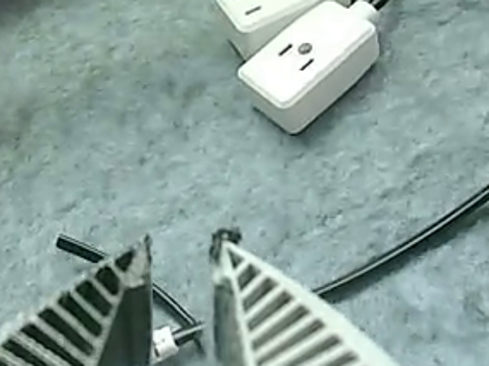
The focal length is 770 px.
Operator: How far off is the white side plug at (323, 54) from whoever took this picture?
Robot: around 28.3 centimetres
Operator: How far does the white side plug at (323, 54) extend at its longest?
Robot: around 5.7 centimetres
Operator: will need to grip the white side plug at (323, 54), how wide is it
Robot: around 3.3 centimetres
